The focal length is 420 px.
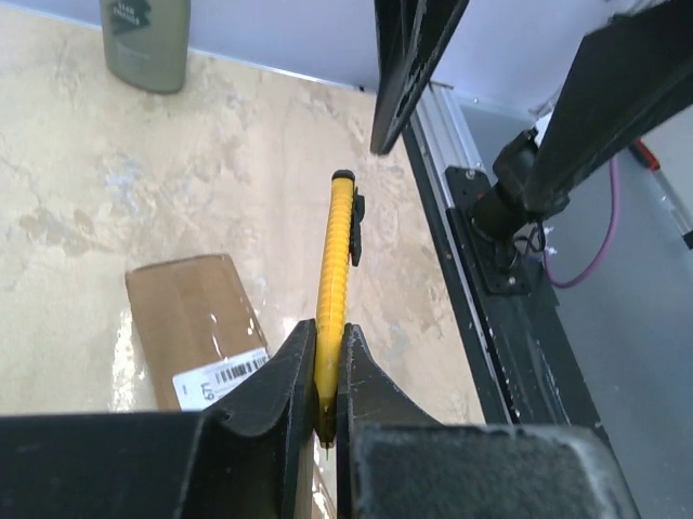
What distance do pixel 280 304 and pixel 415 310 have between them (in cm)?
14.8

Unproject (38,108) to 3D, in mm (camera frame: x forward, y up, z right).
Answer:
(407, 151, -307)

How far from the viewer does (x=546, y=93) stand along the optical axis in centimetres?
75.5

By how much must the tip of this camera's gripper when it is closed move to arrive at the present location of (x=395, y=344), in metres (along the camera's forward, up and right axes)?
(0.278, -0.058, 0.051)

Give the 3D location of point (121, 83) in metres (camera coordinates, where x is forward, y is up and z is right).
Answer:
(0.462, 0.198, -0.256)

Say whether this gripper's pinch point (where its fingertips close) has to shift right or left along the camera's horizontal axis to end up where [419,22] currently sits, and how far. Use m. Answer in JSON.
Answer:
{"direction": "right", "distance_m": 0.028}

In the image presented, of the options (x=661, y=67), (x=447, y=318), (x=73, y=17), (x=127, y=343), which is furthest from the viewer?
(x=73, y=17)

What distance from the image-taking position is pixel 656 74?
0.132m

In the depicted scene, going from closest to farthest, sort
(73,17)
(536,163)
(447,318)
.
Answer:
(536,163), (447,318), (73,17)

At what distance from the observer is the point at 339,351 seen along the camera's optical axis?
0.120 metres

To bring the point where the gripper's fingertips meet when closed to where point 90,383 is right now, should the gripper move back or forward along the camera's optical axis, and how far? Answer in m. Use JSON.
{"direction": "forward", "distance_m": 0.159}

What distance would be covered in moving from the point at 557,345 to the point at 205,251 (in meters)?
0.411

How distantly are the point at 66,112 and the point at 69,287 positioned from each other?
0.645 feet

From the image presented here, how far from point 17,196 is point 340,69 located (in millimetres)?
455

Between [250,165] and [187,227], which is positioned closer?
[187,227]

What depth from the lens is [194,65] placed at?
0.521 meters

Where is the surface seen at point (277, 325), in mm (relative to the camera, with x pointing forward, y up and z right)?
(387, -58, -69)

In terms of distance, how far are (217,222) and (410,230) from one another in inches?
8.98

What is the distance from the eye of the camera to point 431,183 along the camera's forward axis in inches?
22.89

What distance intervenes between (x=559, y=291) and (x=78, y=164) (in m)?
0.570

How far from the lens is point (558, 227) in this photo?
0.625 m

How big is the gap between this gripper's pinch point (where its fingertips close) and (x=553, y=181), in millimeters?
105

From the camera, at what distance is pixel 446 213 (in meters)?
0.559

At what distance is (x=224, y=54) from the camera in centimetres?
58.8

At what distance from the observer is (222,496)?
4.1 cm

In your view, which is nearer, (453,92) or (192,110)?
(192,110)

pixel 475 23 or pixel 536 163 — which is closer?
pixel 536 163
